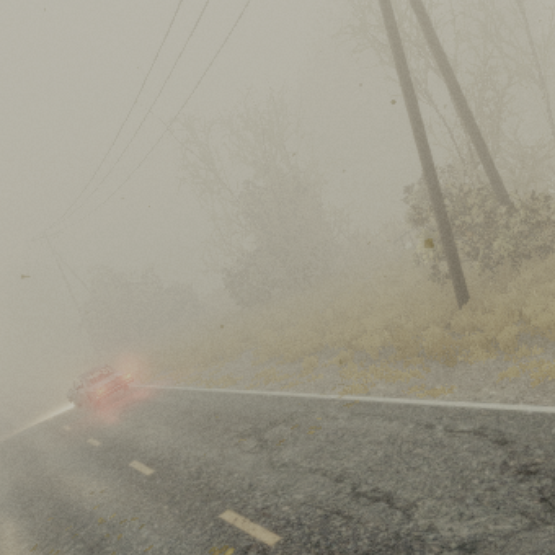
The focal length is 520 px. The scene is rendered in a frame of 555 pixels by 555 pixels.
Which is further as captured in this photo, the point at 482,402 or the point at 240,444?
the point at 240,444

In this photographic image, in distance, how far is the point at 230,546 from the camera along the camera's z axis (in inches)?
245

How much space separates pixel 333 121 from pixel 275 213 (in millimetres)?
29936

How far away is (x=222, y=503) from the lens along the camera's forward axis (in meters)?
7.48

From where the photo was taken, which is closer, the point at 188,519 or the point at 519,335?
the point at 188,519

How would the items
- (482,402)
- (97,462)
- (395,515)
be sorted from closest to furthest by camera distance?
(395,515)
(482,402)
(97,462)

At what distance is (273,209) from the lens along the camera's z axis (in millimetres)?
28622

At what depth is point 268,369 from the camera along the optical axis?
609 inches

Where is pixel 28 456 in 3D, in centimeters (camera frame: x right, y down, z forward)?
(-882, 634, 1708)

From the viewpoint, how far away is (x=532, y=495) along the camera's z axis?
201 inches

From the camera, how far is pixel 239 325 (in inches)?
994

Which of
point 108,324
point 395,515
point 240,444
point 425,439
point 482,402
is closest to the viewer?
point 395,515

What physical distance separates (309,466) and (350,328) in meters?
8.40

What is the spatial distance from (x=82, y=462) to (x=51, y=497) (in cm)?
175

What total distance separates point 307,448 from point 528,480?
3.69 meters

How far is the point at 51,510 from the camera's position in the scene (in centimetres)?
1053

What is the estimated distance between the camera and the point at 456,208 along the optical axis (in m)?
15.1

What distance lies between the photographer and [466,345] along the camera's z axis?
1037 cm

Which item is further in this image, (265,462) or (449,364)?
(449,364)

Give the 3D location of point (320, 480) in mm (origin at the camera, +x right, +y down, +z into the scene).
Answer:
(595, 2870, 7018)

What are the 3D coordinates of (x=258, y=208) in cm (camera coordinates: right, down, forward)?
(-110, -337, 2809)
